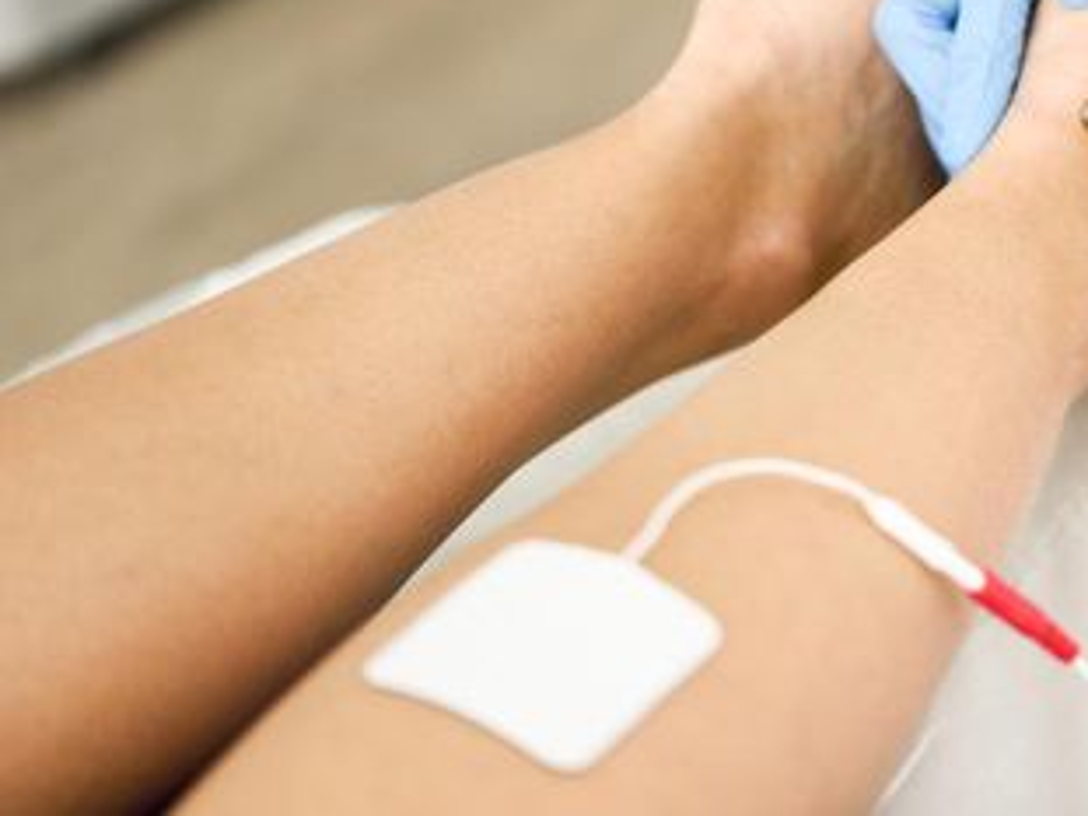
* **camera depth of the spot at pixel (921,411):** 73.7 centimetres.
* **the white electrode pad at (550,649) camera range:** 66.2 centimetres.
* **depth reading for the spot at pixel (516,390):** 79.8 centimetres.
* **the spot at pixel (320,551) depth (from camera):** 74.9 centimetres.
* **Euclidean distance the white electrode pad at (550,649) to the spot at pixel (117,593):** 12.1 centimetres.
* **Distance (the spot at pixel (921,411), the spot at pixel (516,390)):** 12.1 centimetres.
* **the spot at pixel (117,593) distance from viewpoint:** 71.8 centimetres.
